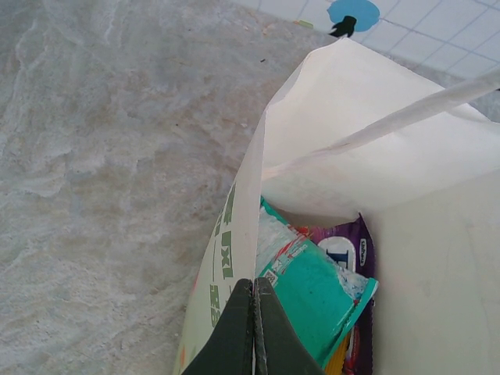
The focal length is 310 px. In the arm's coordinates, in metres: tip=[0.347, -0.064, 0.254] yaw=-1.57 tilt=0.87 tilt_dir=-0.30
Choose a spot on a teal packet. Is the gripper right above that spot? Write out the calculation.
Teal packet: pixel (312, 293)
Spot straight below the gripper: (175, 296)
Gap right in the image ≈ 0.093 m
Gap up in the image ≈ 0.002 m
Image right, in the arm's axes = (cos(yaw), sin(yaw)) = (cos(-1.57), sin(-1.57)) = (0.001, -1.000)
Image up, in the arm's axes = (-sin(yaw), cos(yaw)) = (1.000, 0.001)
Move = gap right · image right + gap up · image up = 0.093 · (0.001, -1.000) + 0.002 · (1.000, 0.001) = (0.002, -0.093) m
Target = tip + move = (0.347, -0.064) + (0.002, -0.093) = (0.349, -0.157) m
Length of the move = √(0.002² + (-0.093)²) = 0.093 m
Lined up (within 0.02 m)? 0.093 ≥ 0.02, so no
